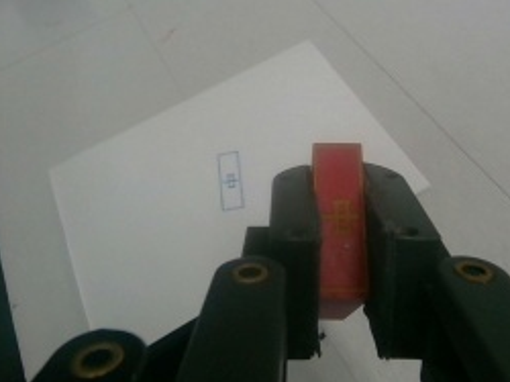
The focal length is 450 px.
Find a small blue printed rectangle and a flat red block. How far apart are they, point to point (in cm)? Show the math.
Small blue printed rectangle: pixel (229, 180), depth ≈ 20.1 cm
Flat red block: pixel (339, 225), depth ≈ 9.3 cm
Offset in the image plane ≈ 4.0 cm
Depth offset = 20.1 - 9.3 = 10.8 cm
Total distance = √(offset in the image plane² + depth offset²) = √(4.0² + 10.8²) = 11.5 cm
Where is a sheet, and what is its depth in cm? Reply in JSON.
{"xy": [170, 209], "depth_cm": 19.8}
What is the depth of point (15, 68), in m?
0.259
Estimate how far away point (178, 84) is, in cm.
23.5
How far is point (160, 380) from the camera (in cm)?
6.1
